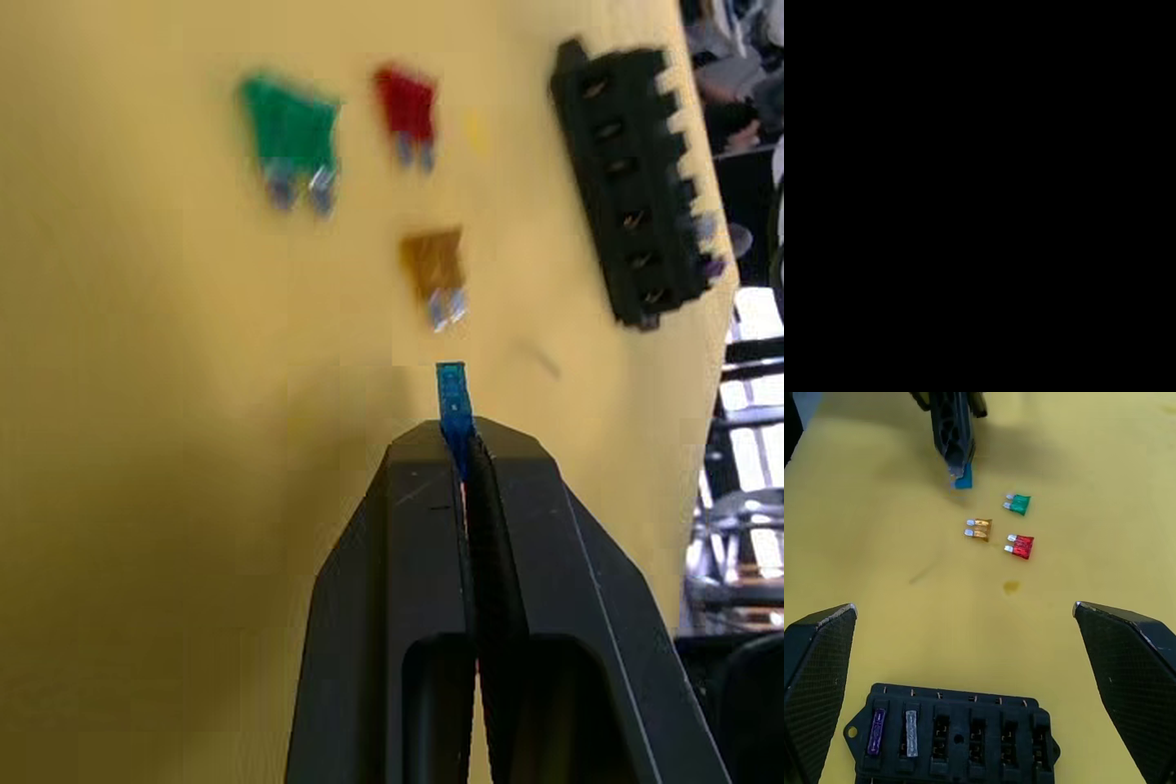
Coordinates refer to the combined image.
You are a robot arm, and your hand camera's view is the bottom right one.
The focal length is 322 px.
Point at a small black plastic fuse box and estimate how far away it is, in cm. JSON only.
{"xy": [954, 745], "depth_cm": 14.5}
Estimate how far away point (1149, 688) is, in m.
0.068
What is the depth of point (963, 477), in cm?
23.9
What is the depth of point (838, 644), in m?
0.086
